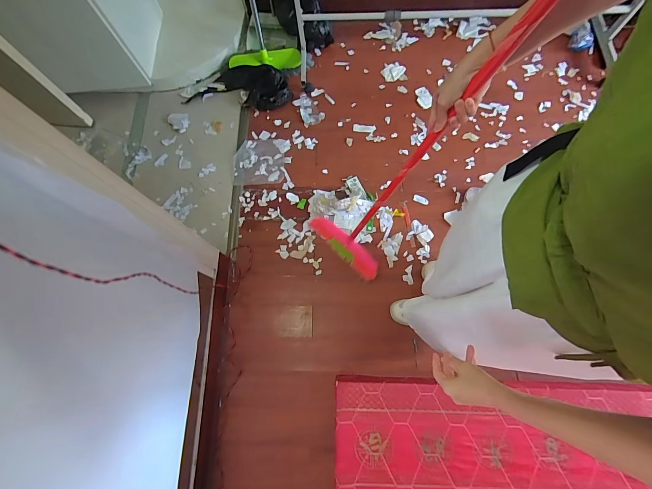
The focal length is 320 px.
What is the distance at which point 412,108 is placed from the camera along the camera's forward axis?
59.32 inches

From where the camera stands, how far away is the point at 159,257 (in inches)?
32.77

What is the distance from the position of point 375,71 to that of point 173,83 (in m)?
0.974

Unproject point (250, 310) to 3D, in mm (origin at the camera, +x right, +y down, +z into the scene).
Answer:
(-300, 263, 1261)

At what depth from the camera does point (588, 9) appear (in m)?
0.389

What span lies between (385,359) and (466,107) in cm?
97.7

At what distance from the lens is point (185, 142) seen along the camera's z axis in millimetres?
1471

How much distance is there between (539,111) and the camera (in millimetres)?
1482

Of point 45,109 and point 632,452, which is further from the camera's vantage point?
point 45,109

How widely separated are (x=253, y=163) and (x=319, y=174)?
1.006 ft

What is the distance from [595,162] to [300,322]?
1.127 m

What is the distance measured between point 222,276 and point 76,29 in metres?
1.112

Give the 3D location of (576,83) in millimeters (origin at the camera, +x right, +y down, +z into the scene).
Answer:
(1202, -774, 1518)

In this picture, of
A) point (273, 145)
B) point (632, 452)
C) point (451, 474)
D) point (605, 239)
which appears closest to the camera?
point (605, 239)

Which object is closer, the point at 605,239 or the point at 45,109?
the point at 605,239

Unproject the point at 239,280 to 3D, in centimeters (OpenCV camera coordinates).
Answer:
(-35.3, 14.9, 129.3)

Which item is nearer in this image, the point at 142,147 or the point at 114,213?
the point at 114,213

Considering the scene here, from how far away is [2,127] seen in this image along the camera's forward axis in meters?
0.434

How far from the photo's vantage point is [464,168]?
1.419 meters

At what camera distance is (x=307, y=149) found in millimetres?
1456

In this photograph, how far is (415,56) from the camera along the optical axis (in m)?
1.587

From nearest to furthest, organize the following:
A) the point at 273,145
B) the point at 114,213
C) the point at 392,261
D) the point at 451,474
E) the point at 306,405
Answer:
the point at 114,213, the point at 451,474, the point at 306,405, the point at 392,261, the point at 273,145

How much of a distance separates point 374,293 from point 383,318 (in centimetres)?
10.7
